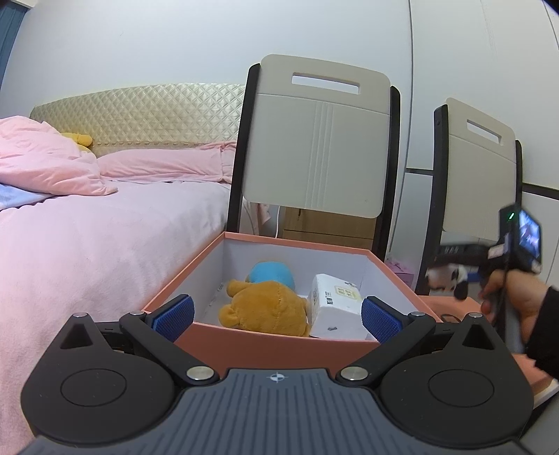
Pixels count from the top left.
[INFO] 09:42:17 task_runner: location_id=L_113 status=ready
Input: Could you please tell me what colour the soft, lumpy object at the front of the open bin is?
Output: It is golden brown.
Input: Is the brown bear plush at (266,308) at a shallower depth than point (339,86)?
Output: Yes
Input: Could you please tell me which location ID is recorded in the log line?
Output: L_113
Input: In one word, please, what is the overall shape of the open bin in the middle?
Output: Rectangular
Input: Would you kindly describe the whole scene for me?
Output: An open bin holding a few items stands in the middle of a room, with black gripper parts along the bottom edge of the view. A bed with light-coloured bedding is on the left, and tall pale panels with dark edges rise behind the bin and to the right.
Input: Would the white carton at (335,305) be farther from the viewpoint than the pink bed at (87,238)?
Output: Yes
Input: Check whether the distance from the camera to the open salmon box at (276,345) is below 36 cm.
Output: Yes
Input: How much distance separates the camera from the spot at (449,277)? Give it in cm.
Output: Approx. 29.9 cm
